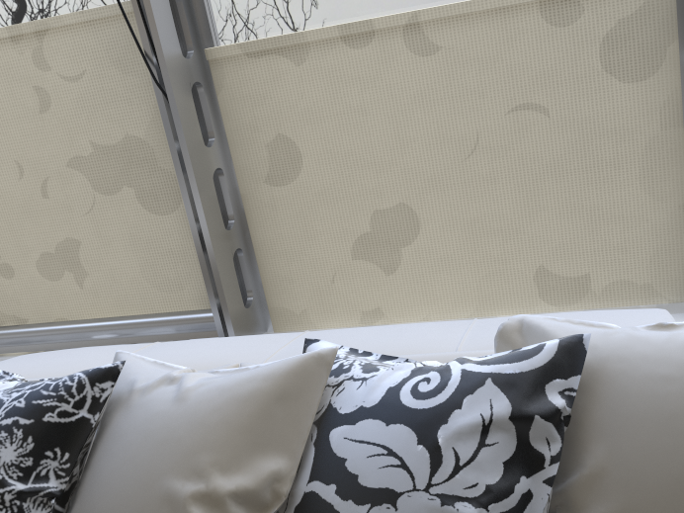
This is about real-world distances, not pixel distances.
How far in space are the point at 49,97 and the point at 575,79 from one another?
1.77 metres

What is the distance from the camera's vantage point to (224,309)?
2.94 metres

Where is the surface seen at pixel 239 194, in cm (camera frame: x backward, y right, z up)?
(-308, -36, 22)

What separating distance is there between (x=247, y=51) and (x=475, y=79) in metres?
0.73

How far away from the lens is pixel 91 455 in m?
1.65

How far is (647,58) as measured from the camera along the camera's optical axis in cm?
259

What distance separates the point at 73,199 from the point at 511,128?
5.21 feet

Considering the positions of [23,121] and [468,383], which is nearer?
[468,383]

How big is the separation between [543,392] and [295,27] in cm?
178

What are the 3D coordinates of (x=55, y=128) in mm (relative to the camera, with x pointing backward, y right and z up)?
(-3092, -1022, 459)

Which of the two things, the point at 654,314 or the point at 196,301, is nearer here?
the point at 654,314

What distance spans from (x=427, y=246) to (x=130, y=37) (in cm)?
121

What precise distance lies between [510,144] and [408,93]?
36cm

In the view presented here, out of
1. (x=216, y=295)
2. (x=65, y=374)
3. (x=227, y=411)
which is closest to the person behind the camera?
(x=227, y=411)

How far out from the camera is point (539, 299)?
2947 mm

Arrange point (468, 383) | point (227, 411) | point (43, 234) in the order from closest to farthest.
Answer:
1. point (468, 383)
2. point (227, 411)
3. point (43, 234)

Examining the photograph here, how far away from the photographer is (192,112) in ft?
9.21

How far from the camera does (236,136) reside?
9.70 feet

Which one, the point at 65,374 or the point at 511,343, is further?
the point at 65,374

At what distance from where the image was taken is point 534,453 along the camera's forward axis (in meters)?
1.39

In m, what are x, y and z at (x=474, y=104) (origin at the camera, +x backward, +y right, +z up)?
(-2.74, 0.41, 0.47)

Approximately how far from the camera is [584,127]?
270 centimetres

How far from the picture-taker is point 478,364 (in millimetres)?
1469
